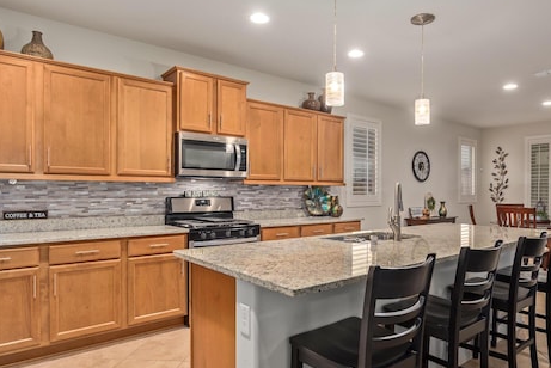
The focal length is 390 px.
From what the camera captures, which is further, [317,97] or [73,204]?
[317,97]

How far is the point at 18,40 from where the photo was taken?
3336 mm

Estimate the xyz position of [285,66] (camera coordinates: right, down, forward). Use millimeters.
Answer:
(123, -1325, 4399)

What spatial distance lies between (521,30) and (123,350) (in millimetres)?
4146

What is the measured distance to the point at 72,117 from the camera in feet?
10.8

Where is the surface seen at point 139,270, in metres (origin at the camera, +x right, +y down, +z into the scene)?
(-1.09, 0.70, 3.30)

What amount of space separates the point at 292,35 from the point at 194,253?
2.29 meters

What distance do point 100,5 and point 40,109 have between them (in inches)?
35.9

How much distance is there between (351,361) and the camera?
1.50 metres

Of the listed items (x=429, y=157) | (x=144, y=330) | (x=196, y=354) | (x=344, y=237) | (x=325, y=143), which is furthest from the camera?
(x=429, y=157)

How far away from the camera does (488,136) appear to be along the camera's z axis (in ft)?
26.2

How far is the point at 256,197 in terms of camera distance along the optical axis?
15.3ft

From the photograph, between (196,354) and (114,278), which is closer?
(196,354)

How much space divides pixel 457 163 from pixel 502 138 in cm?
127

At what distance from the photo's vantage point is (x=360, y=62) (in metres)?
4.10

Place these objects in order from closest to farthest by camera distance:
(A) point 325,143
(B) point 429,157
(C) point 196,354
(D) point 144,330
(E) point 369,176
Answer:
(C) point 196,354, (D) point 144,330, (A) point 325,143, (E) point 369,176, (B) point 429,157

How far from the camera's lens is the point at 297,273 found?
1.64m

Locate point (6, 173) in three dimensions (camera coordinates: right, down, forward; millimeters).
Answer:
(-1923, -73, 3051)

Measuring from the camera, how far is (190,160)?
3.79 meters

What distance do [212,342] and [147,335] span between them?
65.9 inches

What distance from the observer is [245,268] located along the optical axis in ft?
5.60

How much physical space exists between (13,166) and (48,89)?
2.09 ft

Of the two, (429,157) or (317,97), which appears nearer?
(317,97)
